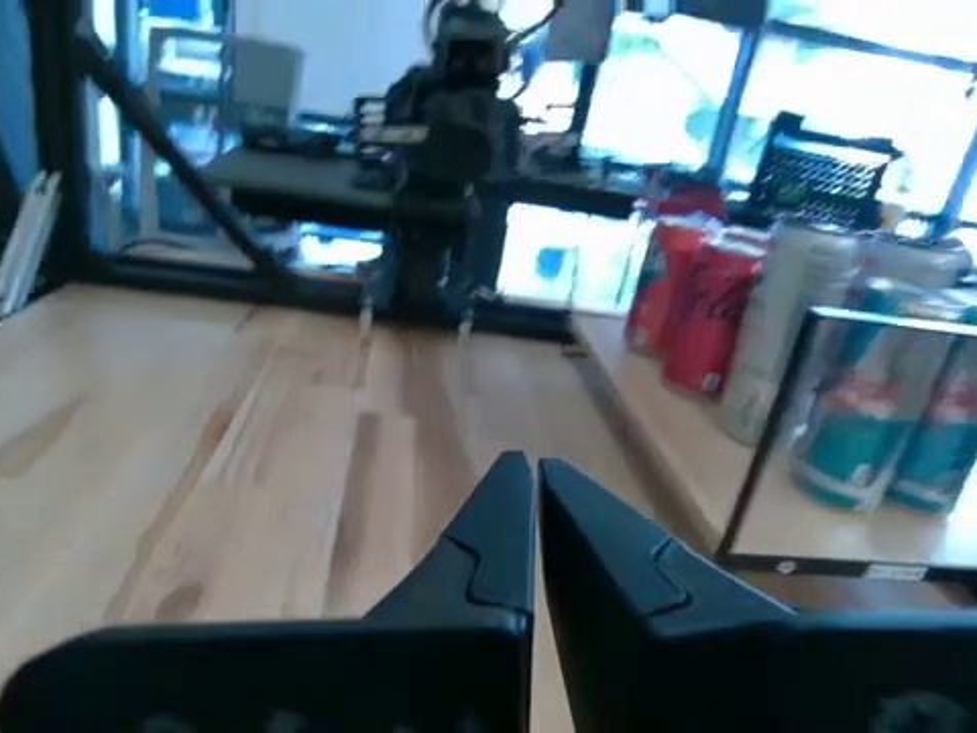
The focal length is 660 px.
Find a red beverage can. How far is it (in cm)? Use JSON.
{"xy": [680, 235], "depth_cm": 55.2}
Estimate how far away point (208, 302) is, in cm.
69.1
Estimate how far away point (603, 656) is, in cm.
6.9
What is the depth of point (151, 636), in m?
0.03
